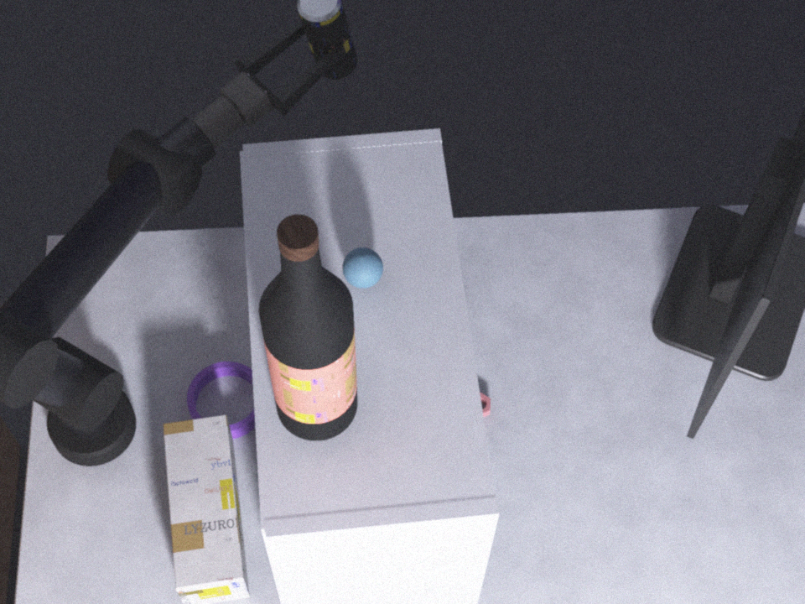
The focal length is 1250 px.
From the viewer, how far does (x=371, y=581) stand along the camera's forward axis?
1.256m

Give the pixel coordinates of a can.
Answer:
(328, 33)

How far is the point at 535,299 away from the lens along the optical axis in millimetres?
1582

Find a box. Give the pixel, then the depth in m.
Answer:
[205,511], 1.365 m

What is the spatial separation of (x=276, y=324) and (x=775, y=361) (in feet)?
2.585

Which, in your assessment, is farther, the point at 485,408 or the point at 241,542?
the point at 485,408

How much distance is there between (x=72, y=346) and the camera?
1.380 meters

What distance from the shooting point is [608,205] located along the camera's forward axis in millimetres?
2506

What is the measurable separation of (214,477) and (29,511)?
0.763 ft

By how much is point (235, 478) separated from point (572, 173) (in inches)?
52.17

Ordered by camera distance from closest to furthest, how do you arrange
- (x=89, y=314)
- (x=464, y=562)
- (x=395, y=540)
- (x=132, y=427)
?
(x=395, y=540) → (x=464, y=562) → (x=132, y=427) → (x=89, y=314)

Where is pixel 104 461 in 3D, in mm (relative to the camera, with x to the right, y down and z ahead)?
(-349, 187, 1459)

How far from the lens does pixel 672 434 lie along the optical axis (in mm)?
1495

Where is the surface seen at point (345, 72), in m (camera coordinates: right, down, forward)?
(-0.073, -0.290, 1.576)

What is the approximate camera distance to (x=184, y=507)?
53.80 inches

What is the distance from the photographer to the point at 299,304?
95.6 centimetres

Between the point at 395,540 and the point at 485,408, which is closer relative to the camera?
the point at 395,540

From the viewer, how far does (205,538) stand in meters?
1.350

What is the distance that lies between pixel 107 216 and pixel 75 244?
0.062 meters
